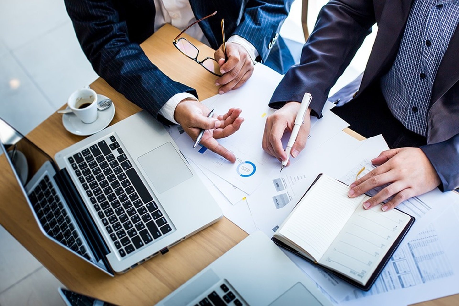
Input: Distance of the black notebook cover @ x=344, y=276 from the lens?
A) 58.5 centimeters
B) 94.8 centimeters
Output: B
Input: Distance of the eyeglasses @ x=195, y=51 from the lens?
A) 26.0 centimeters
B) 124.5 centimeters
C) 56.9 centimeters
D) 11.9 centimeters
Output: B
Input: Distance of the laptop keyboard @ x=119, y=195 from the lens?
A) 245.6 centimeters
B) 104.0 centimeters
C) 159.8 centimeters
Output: B
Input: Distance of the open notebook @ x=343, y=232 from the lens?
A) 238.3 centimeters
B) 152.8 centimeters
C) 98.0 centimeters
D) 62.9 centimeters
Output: C
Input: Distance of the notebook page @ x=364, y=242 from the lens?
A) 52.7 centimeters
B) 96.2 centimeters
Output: B
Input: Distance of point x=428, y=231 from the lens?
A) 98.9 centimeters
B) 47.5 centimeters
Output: A
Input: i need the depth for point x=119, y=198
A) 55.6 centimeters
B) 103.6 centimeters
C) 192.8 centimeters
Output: B
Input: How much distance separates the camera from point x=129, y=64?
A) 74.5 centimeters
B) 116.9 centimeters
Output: B
